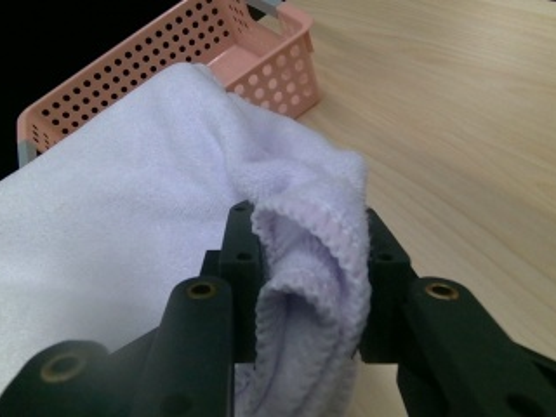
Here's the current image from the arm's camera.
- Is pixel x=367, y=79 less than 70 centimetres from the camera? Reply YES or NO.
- YES.
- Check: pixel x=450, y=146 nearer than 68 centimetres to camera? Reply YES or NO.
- YES.
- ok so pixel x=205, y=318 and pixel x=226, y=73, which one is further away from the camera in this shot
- Pixel x=226, y=73.
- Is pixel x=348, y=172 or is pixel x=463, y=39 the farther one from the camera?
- Pixel x=463, y=39.
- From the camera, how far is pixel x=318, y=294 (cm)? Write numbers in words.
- Seven centimetres.
